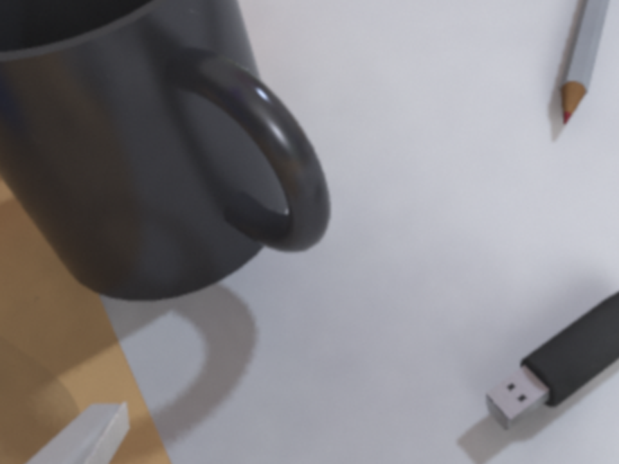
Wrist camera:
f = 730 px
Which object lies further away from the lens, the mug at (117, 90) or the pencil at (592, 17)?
pencil
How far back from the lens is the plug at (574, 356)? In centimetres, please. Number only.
16.0
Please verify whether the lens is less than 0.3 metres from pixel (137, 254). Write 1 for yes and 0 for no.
1
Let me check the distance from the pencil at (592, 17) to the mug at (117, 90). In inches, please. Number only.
6.6
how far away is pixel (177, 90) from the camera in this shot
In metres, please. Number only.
0.165
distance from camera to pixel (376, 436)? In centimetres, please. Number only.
17.1
